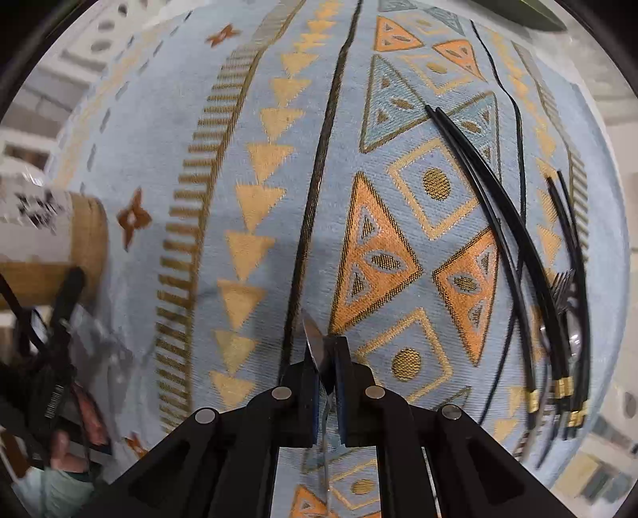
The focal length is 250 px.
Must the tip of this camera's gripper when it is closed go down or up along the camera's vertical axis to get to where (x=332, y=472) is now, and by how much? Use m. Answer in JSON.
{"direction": "down", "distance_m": 0.094}

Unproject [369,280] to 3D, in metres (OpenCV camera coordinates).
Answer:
(0.025, -0.001, 0.127)

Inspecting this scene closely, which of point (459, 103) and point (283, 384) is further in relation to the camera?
point (459, 103)

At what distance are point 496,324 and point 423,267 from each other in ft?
0.203

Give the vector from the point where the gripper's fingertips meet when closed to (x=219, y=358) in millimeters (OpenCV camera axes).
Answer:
(-62, 9, 4)

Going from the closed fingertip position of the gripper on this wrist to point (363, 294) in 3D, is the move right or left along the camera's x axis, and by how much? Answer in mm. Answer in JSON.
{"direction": "right", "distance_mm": 21}

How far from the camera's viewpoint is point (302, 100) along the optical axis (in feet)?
0.407

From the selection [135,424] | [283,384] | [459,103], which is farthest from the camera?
[135,424]

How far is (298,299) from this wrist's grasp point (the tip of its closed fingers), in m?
0.030

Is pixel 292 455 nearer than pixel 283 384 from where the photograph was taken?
No

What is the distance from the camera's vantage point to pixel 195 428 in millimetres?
60

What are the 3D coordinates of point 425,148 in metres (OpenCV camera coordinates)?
(0.062, -0.079, 0.121)

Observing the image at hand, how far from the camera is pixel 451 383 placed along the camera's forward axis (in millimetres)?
124

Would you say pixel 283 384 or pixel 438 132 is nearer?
pixel 283 384

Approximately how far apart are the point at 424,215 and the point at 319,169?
63mm

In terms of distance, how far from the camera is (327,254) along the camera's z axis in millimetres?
128

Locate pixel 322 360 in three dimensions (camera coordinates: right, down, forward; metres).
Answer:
(0.001, 0.035, 0.106)

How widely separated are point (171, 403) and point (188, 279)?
0.094 meters

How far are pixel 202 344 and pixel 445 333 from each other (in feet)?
0.467

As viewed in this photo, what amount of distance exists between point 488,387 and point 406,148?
158mm

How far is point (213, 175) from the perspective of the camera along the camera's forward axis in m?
0.130

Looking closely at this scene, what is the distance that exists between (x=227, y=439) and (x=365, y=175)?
0.137m

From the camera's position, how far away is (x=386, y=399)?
7.6cm

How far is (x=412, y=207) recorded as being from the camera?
12.4 centimetres

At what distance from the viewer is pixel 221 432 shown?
6.5cm

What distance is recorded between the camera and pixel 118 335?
0.141m

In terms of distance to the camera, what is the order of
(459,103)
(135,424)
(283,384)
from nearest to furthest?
1. (283,384)
2. (459,103)
3. (135,424)
